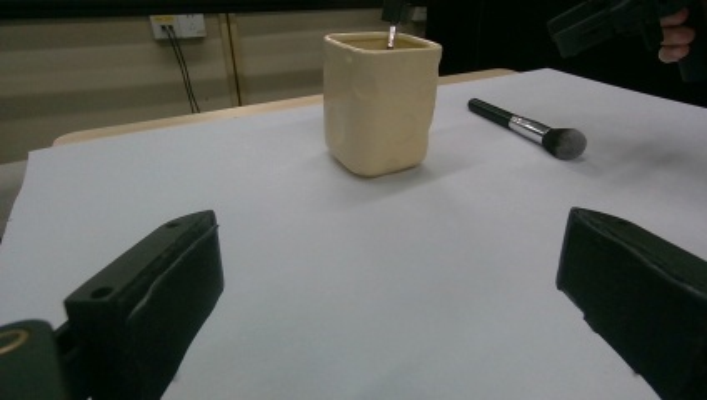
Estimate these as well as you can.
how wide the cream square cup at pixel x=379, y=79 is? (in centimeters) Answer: About 9.6 cm.
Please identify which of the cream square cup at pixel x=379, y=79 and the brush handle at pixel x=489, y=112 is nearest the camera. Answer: The cream square cup.
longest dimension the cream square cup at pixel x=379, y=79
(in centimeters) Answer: About 13.4 cm.
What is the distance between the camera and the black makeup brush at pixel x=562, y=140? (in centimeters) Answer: About 36.1 cm.
